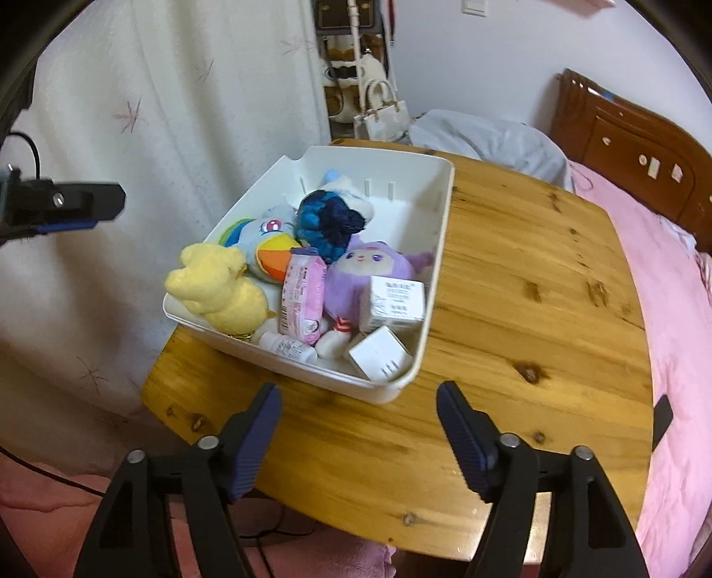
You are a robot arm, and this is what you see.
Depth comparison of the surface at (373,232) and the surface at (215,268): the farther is the surface at (373,232).
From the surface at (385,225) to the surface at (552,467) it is 34.9 cm.
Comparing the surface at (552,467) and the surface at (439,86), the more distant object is the surface at (439,86).
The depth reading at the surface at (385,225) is 36.4 cm.
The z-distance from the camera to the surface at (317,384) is 23.6 cm.
